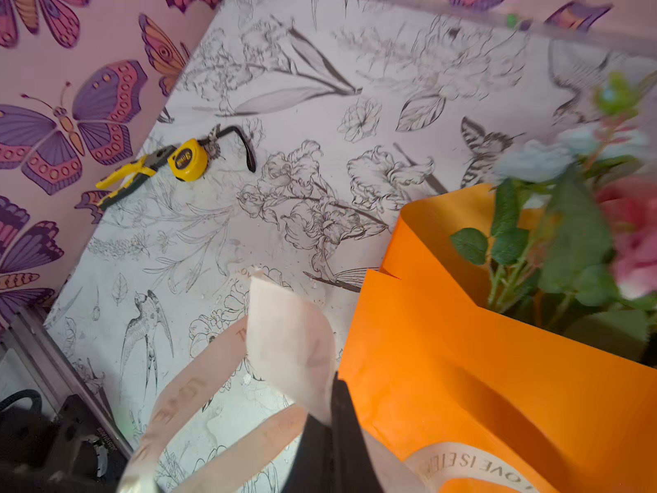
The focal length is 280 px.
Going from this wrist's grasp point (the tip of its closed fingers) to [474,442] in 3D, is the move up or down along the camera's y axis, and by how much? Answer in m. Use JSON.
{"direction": "down", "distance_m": 0.111}

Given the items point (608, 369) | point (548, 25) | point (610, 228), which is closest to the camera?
point (608, 369)

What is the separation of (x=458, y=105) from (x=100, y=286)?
0.61m

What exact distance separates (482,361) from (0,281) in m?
0.74

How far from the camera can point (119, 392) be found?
424 millimetres

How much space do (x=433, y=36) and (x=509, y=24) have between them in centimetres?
9.1

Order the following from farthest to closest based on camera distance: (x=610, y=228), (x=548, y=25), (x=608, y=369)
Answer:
(x=548, y=25), (x=610, y=228), (x=608, y=369)

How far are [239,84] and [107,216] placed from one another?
32.1cm

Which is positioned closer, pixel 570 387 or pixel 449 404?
pixel 570 387

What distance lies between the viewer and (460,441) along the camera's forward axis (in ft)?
0.82

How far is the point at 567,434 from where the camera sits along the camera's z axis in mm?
220

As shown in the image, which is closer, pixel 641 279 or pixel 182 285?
pixel 641 279

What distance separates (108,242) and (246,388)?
351 mm

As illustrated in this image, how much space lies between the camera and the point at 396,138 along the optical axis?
0.36 meters

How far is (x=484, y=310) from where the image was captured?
0.828ft

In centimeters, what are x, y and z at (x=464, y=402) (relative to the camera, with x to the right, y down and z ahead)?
(12.3, 13.2, 25.3)

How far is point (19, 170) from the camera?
43.4cm

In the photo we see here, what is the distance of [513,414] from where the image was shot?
9.33 inches

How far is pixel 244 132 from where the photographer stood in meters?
0.43

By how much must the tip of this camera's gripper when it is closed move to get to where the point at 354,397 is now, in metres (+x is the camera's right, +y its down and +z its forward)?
(0.027, 0.093, 0.187)

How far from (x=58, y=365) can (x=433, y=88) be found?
27.87 inches

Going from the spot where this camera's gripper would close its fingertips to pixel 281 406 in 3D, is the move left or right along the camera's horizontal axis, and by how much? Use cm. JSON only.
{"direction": "left", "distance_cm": 5.7}

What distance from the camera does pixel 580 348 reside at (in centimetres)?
21.9

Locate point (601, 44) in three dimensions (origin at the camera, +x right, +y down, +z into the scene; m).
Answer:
(0.308, -0.213, 0.306)

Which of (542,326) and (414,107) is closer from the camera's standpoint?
(542,326)

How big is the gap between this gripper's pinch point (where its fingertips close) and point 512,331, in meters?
0.22

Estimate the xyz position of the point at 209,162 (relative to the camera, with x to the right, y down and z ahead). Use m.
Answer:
(-0.192, -0.128, 0.446)
